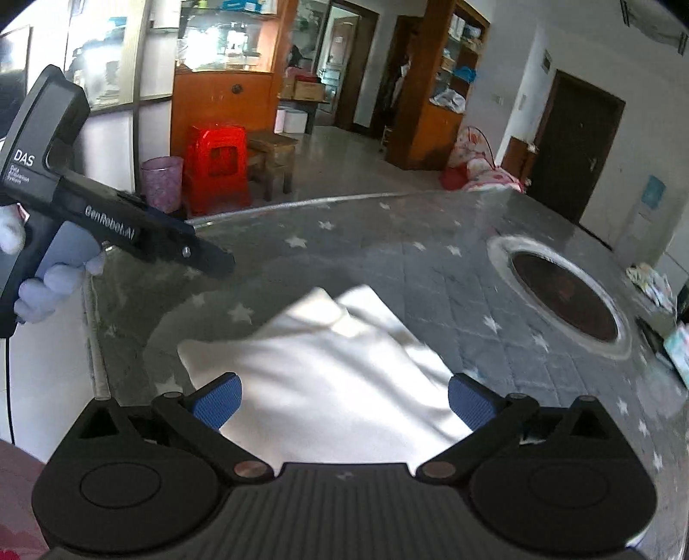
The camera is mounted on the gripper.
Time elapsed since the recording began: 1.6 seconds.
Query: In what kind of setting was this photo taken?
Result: An indoor room in a home.
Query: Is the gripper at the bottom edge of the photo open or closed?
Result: It is open.
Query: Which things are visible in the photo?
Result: The photo shows a white cloth on a grey table with a star pattern, a second black gripper held by a gloved hand, a red stool, a purple bin, wooden cabinets, bags and a dark door.
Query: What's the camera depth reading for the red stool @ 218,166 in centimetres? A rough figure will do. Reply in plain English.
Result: From the viewpoint of this photo, the red stool @ 218,166 is 161 cm away.
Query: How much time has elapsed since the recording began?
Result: The time elapsed since the recording began is 1.6 seconds.
